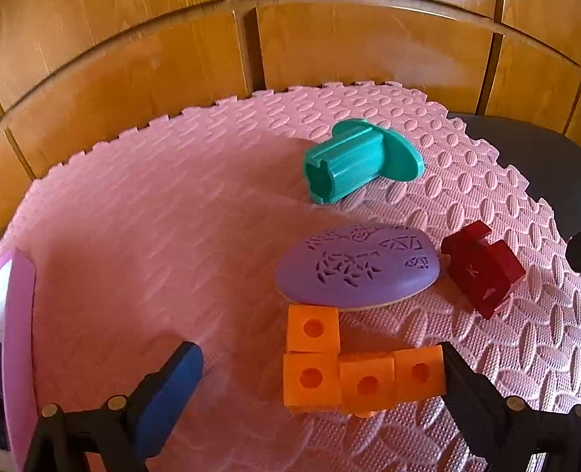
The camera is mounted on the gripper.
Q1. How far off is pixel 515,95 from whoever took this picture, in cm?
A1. Approximately 34.3 centimetres.

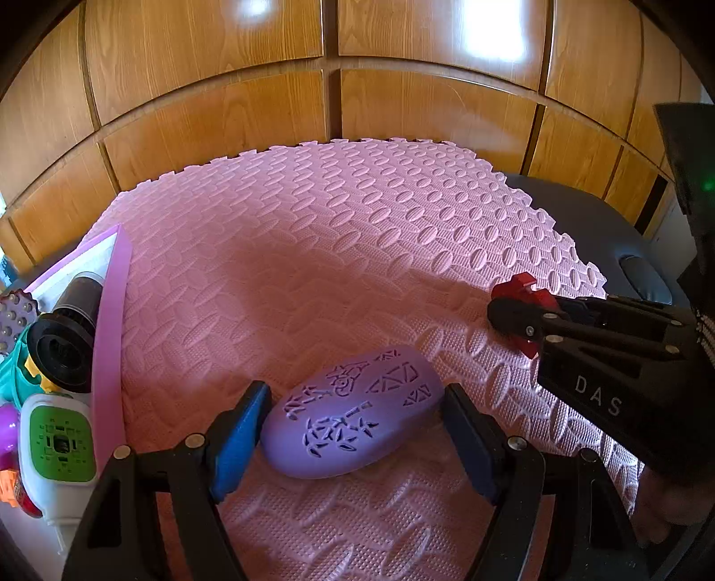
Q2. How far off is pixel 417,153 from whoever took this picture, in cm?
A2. Approximately 32.2 centimetres.

